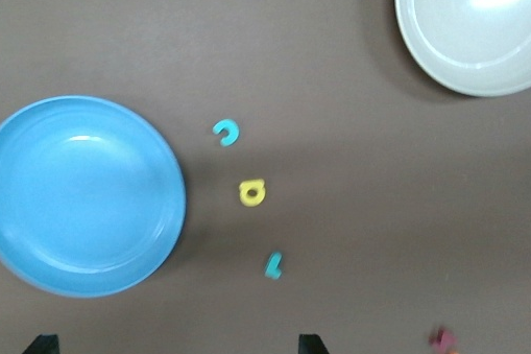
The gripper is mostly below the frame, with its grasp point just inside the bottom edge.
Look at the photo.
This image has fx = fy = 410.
Which way should I jog the tool to line it up with the blue plate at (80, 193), left or right? -> Left
What distance is the blue plate from the camera at in cm? -> 40.0 cm
Based on the wrist camera, what up or down move of the end effector aligns it with the blue plate in cm? -> Up by 3.8 cm
